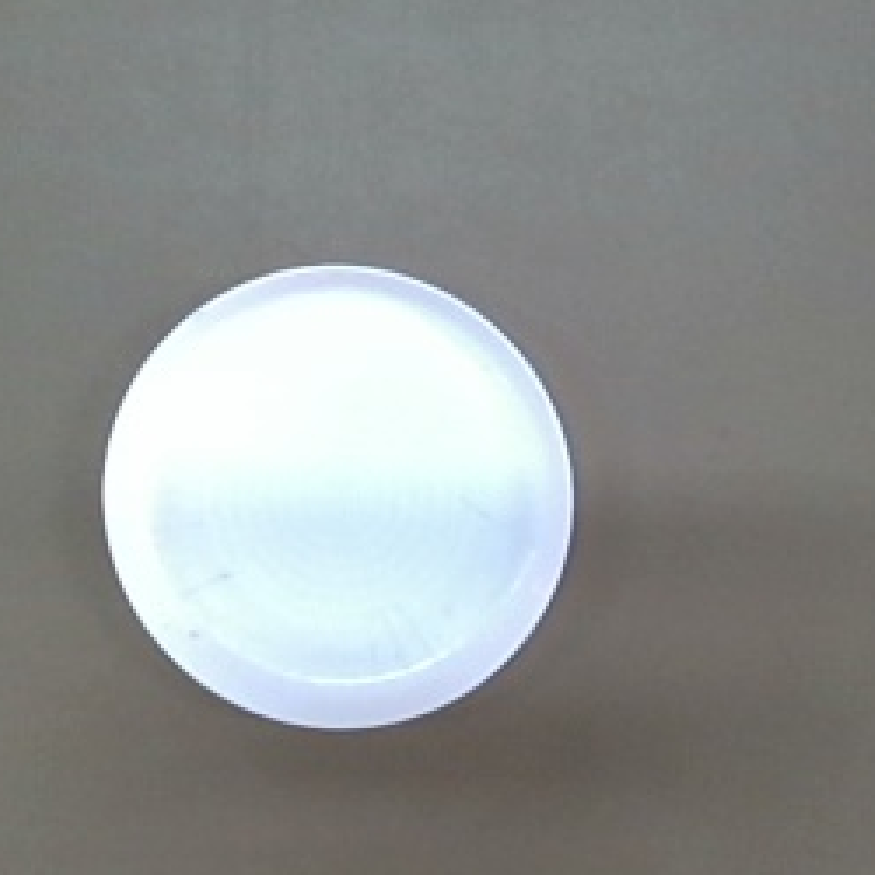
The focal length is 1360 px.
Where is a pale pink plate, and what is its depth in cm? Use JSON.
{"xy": [334, 498], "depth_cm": 55.0}
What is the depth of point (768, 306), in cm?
53.5
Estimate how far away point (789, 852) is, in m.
0.581
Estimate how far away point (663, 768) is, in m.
0.574
